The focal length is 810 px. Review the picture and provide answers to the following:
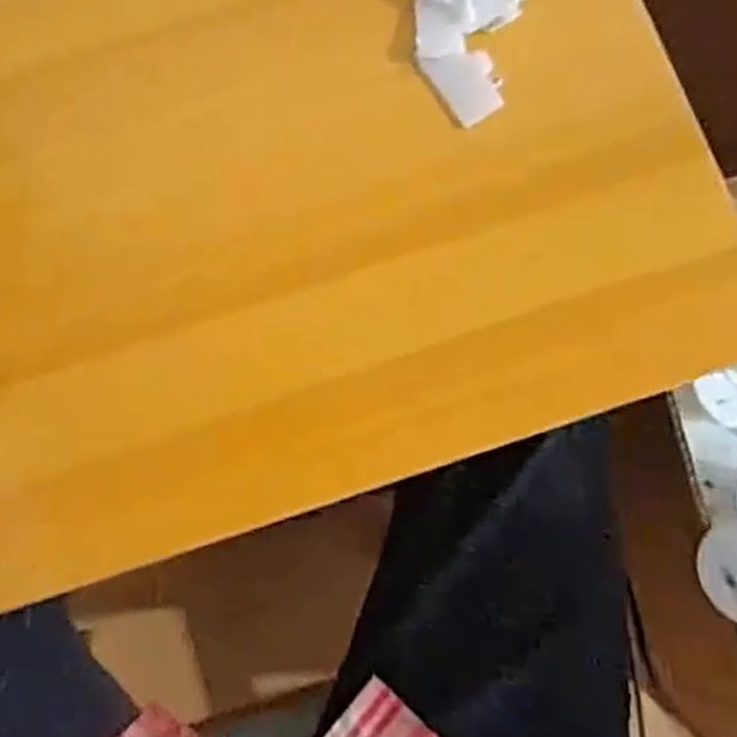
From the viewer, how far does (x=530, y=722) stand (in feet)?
1.494

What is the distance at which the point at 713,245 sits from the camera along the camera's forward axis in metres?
0.426

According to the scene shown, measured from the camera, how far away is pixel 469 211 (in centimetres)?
41.9

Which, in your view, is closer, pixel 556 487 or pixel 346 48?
pixel 346 48

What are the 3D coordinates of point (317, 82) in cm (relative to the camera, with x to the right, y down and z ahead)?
(-2.5, -14.7, 40.3)

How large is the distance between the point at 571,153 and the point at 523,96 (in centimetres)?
3.7

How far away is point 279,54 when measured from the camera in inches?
15.76

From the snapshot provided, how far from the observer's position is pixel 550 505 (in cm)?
46.4

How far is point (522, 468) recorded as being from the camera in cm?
46.2

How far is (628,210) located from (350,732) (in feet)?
0.971

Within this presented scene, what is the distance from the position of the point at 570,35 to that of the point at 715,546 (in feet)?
1.231

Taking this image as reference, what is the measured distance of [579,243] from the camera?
425mm

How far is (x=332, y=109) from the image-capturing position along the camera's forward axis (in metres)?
0.405

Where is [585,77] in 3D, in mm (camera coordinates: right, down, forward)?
(108, -149, 420)

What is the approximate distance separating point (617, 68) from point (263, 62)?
0.178 m

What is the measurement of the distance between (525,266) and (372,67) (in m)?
0.125

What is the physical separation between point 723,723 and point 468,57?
1.667 ft

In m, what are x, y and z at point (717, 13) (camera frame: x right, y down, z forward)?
(0.285, -0.299, 0.703)

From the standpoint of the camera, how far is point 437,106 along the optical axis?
0.411 metres
